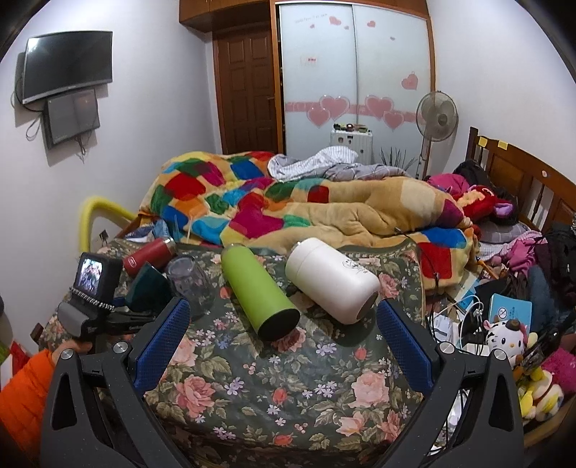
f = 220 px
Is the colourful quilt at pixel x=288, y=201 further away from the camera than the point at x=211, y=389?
yes

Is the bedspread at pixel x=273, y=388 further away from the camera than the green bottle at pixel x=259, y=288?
no

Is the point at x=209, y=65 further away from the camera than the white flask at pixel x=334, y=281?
yes

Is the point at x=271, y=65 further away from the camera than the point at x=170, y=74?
yes

